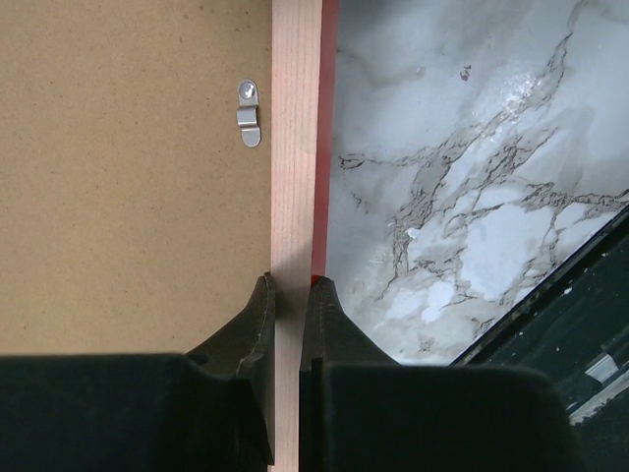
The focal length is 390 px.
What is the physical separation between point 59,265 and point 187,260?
7.3cm

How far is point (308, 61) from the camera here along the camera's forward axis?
115mm

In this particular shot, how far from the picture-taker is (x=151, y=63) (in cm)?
15.7

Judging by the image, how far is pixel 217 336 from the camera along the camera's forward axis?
0.089 meters

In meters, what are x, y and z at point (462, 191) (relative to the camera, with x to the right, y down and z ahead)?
(0.076, -0.026, 0.201)

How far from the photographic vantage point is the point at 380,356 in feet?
0.254

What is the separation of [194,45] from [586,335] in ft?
0.821

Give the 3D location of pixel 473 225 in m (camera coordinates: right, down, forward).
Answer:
(0.084, -0.008, 0.205)

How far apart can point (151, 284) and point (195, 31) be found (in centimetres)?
11.6

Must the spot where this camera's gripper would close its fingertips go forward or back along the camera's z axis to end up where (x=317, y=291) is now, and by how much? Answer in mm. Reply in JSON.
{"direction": "back", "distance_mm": 22}

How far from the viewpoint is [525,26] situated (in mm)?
175

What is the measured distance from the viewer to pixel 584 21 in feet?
0.566

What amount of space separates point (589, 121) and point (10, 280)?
0.308 meters

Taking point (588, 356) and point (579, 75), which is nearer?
point (579, 75)

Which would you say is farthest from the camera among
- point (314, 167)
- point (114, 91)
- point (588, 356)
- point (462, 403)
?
point (588, 356)

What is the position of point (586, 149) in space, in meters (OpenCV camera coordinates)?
(0.133, -0.045, 0.188)

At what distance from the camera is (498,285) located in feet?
0.701

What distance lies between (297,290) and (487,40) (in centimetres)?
14.9

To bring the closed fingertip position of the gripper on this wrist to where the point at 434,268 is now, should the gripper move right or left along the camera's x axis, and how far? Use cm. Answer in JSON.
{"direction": "right", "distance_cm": 7.2}

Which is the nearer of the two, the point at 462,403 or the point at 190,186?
the point at 462,403

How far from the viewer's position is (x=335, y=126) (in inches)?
7.83

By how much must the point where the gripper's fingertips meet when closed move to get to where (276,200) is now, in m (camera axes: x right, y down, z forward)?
(-0.007, -0.033, -0.018)

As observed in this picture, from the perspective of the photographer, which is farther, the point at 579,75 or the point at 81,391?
the point at 579,75

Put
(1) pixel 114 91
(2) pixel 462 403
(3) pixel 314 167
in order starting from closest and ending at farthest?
(2) pixel 462 403
(3) pixel 314 167
(1) pixel 114 91

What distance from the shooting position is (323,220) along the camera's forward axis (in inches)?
5.57

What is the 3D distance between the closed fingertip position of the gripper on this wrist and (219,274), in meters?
0.050

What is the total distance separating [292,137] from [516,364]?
19.6cm
